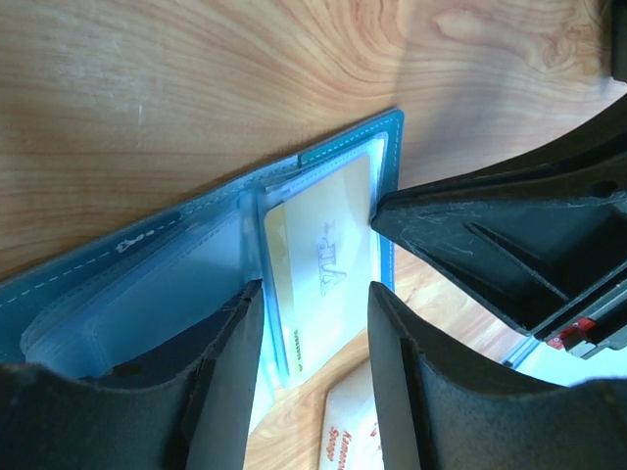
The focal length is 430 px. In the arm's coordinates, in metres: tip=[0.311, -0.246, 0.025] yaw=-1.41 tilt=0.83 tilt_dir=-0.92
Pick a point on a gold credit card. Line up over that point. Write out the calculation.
Gold credit card: pixel (317, 230)
Where the gripper would land: (298, 278)
Error right in the picture ≈ 0.010 m
Error up in the picture ≈ 0.016 m
Picture right, in the arm's axes = (cos(yaw), sin(yaw)) = (cos(-1.41), sin(-1.41)) = (0.160, -0.987)
Picture up, in the arm's axes = (-sin(yaw), cos(yaw)) = (0.987, 0.160)
Move = error right × picture right + error up × picture up = 0.010 × (0.160, -0.987) + 0.016 × (0.987, 0.160) = (0.017, -0.007) m
New position = tip + move = (0.311, -0.246) + (0.017, -0.007) = (0.328, -0.253) m
Distance to move = √(0.017² + (-0.007)²) = 0.018 m
Lined up to begin with (within 0.02 m)? 0.018 < 0.02, so yes
